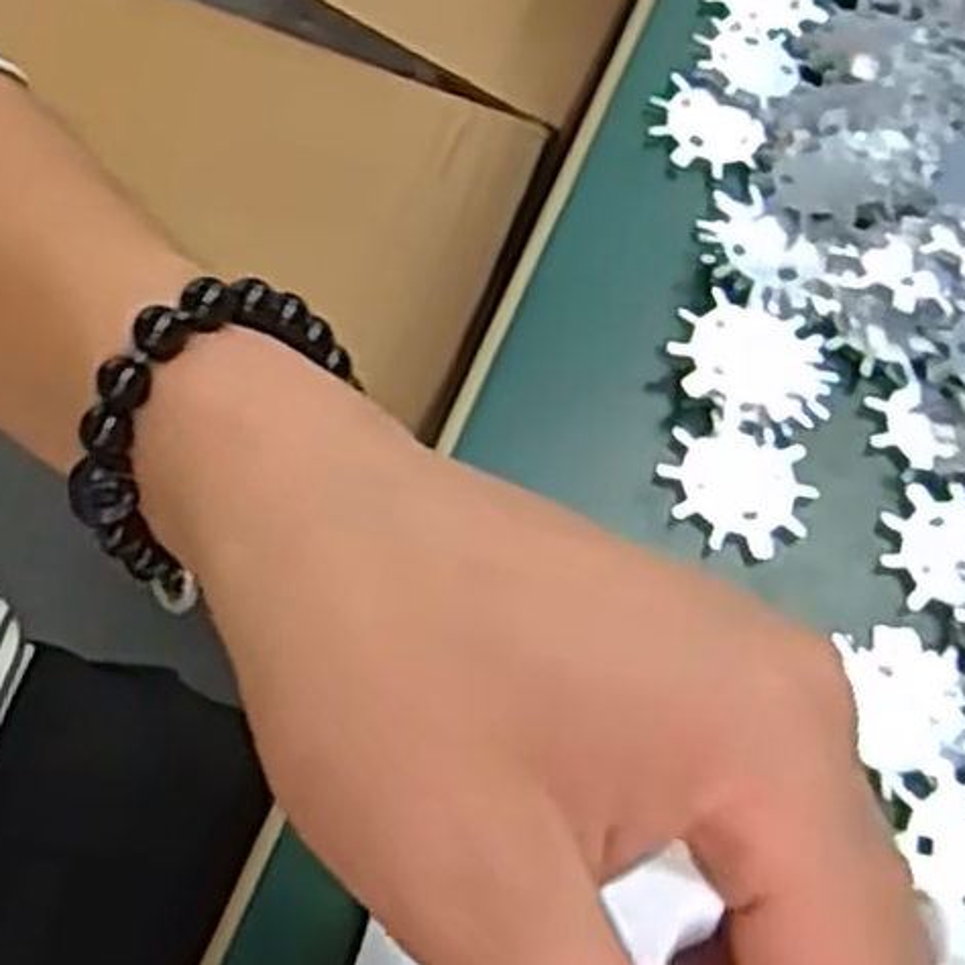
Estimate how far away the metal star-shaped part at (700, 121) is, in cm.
44.6
